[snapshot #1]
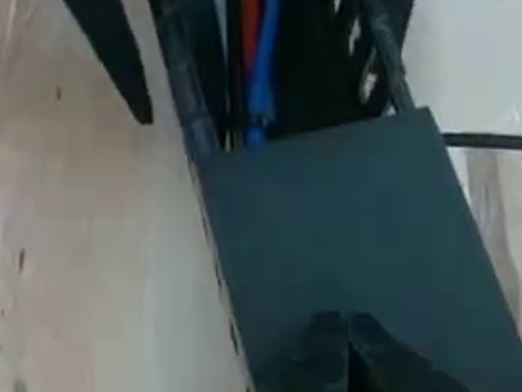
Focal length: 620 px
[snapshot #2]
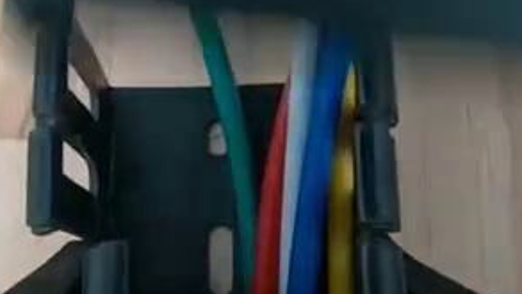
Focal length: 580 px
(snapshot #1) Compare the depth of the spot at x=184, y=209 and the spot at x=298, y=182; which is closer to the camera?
The spot at x=298, y=182.
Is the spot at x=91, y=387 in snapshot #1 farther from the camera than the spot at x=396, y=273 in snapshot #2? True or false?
True.
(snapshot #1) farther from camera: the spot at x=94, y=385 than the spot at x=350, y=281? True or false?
True.
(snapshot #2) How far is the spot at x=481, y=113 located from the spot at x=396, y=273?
3.0 cm.
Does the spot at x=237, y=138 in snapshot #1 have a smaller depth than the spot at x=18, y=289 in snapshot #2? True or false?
False.
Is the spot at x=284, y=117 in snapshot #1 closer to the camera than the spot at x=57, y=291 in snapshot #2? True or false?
False.
